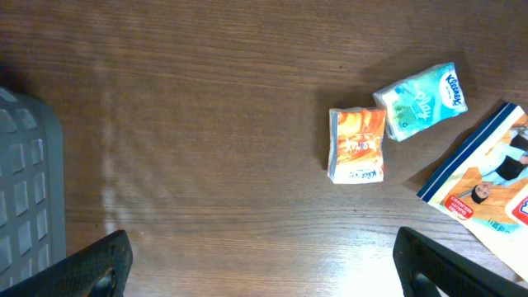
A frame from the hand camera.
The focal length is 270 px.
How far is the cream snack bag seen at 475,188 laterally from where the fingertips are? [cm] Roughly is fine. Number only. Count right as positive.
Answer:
22
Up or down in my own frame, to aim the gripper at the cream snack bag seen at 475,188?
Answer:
down
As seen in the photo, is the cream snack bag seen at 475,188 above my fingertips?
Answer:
yes
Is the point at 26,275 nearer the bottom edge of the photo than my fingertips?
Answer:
yes
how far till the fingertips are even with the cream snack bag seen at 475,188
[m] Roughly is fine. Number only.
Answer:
0.16
